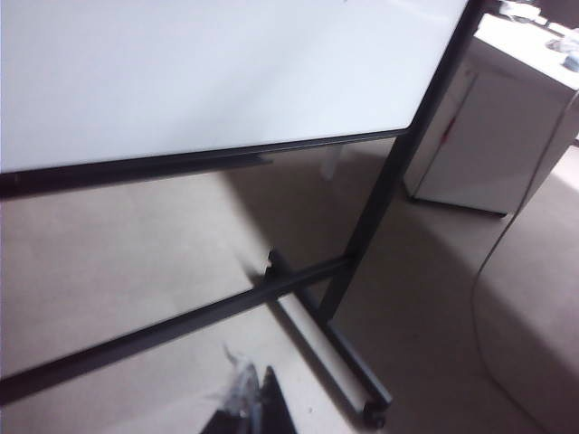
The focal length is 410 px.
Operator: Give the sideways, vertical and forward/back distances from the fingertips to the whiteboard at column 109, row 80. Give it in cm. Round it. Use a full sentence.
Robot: For the tool tip to get to the whiteboard, move it 17 centimetres to the left, 0 centimetres up and 34 centimetres forward.
